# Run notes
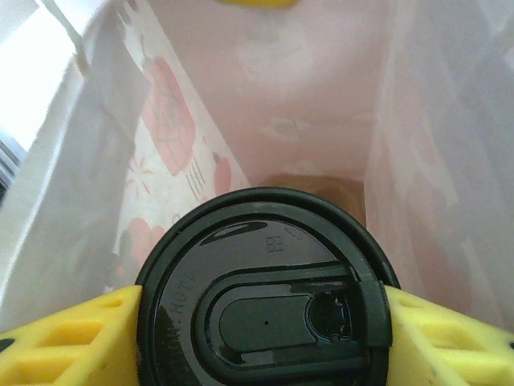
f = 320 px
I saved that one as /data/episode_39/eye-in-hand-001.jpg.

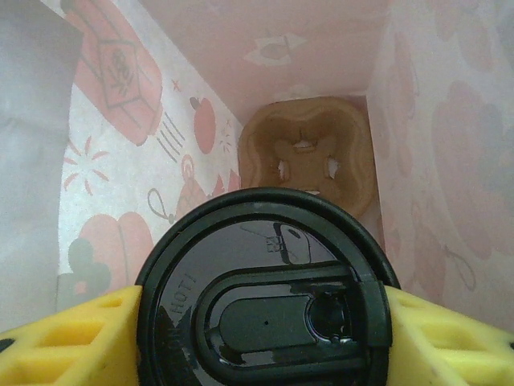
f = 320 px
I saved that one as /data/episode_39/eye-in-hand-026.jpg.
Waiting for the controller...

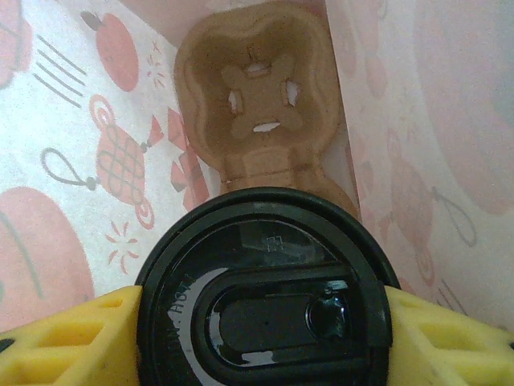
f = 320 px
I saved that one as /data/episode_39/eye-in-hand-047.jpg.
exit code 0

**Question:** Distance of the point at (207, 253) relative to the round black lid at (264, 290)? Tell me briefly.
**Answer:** Best guess: 2.2cm.

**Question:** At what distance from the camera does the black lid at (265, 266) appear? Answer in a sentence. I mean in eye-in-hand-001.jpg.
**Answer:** That's 9.2cm.

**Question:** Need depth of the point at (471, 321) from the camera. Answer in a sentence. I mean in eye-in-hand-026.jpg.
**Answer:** That's 7.2cm.

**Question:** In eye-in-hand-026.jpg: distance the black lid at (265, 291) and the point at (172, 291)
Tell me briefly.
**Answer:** About 2.7cm, straight-line.

